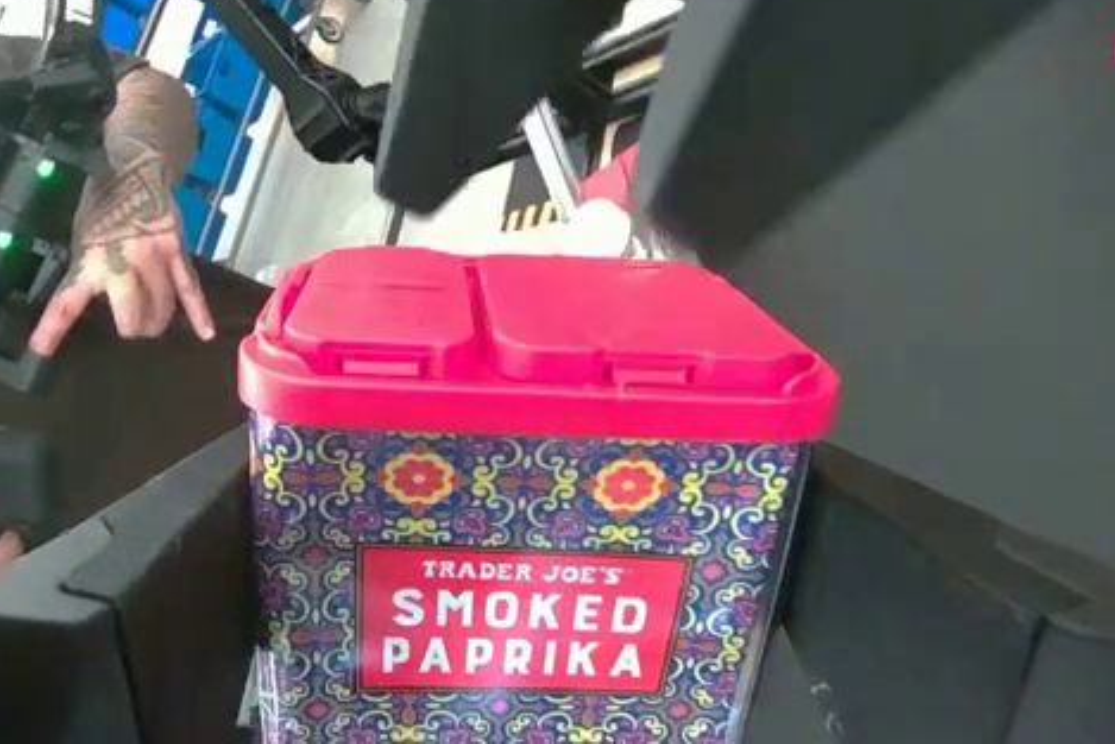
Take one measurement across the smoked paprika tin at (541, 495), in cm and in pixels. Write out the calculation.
Physical size ≈ 5.9 cm
Opposite edges: (253, 495), (799, 495)
Size in pixels = 799 − 253 = 546 px
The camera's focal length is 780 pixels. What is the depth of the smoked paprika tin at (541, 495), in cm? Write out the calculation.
Distance = focal length × physical size ÷ size in pixels = 780 × 5.9 ÷ 546 = 8.4 cm
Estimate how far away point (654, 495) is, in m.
0.082
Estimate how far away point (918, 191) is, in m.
0.441
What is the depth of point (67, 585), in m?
0.060
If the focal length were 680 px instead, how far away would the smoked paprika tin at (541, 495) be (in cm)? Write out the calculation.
Distance = focal length × physical size ÷ size in pixels = 680 × 5.9 ÷ 546 = 7.3 cm
